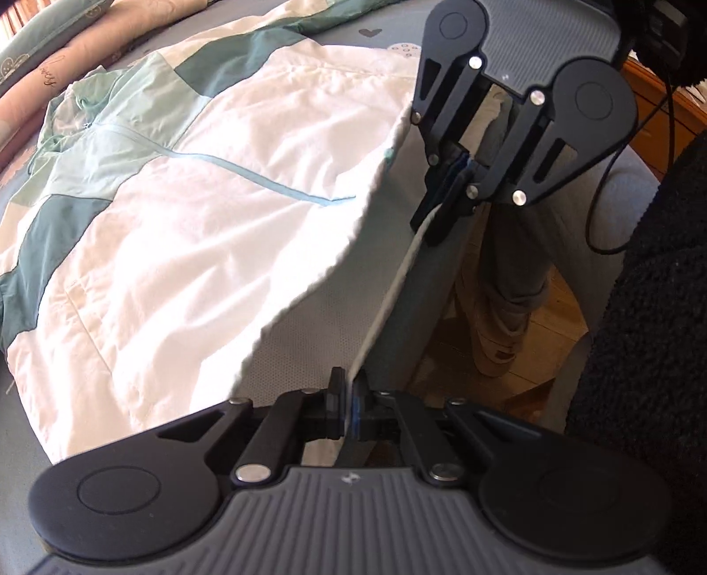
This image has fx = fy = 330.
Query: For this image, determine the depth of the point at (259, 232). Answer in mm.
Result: 196 mm
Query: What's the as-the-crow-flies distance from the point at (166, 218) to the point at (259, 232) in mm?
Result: 79 mm
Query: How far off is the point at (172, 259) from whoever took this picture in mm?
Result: 190 mm
